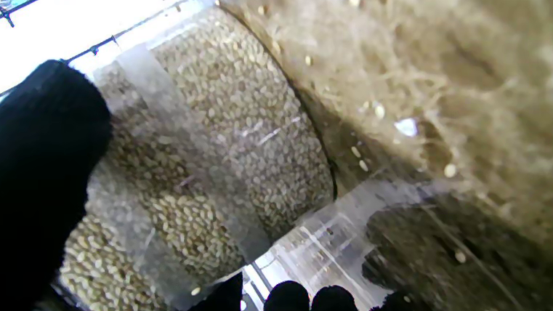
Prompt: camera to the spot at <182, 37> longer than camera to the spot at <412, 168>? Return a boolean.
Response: true

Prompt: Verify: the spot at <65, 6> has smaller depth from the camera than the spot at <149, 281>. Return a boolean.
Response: false

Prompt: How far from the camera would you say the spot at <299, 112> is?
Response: approximately 10.7 centimetres

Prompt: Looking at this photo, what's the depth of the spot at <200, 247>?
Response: approximately 10.5 centimetres

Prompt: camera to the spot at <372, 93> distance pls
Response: approximately 7.8 centimetres

